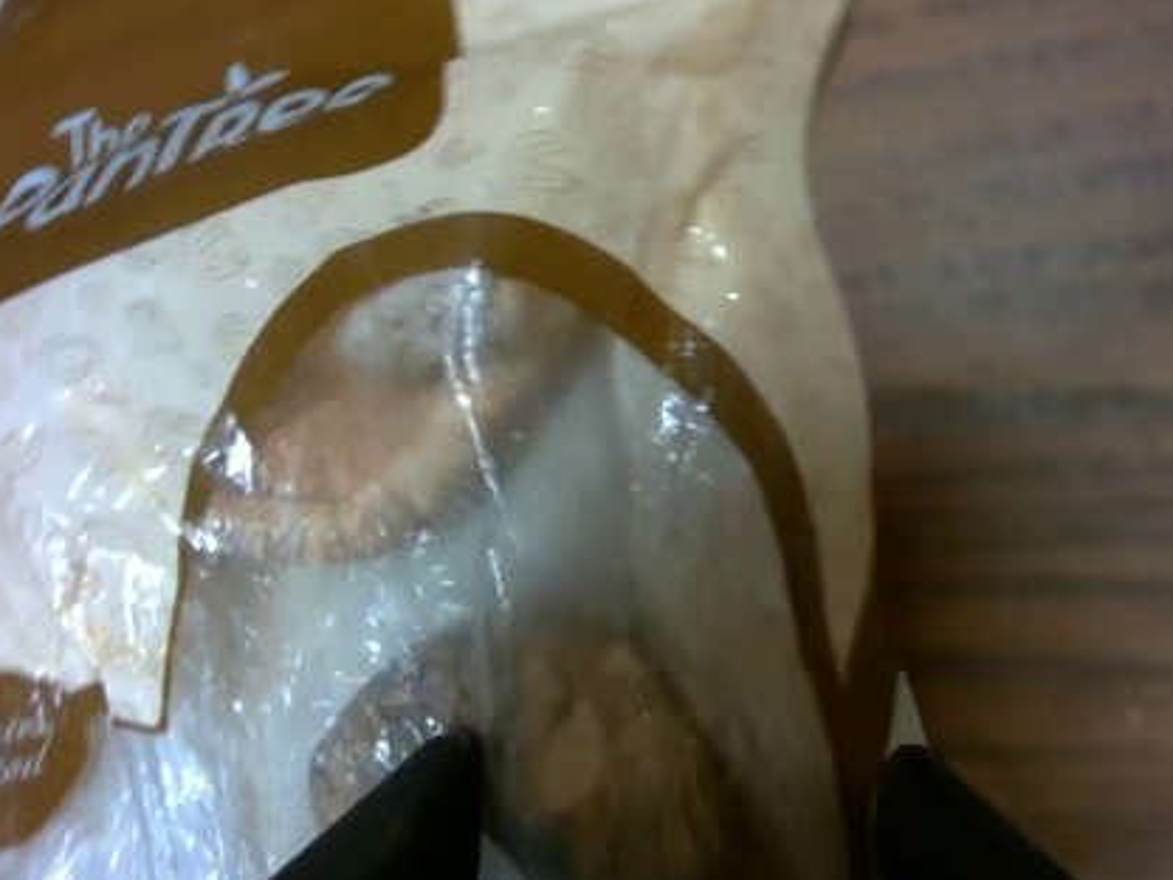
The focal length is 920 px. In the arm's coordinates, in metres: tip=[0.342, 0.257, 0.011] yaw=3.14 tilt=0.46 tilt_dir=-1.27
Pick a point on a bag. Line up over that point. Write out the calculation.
Bag: pixel (331, 401)
Spot straight below the gripper: (692, 775)
Error right in the picture ≈ -0.044 m
Error up in the picture ≈ 0.042 m
Picture right, in the arm's axes = (cos(yaw), sin(yaw)) = (cos(3.14), sin(3.14)) = (-1.000, 0.002)
Picture up, in the arm's axes = (-sin(yaw), cos(yaw)) = (-0.002, -1.000)
Move = error right × picture right + error up × picture up = -0.044 × (-1.000, 0.002) + 0.042 × (-0.002, -1.000) = (0.044, -0.042) m
New position = tip + move = (0.342, 0.257) + (0.044, -0.042) = (0.386, 0.215) m
Distance to move = √(0.044² + (-0.042)²) = 0.061 m
Lined up before the move (within 0.02 m)? 0.061 ≥ 0.02, so no
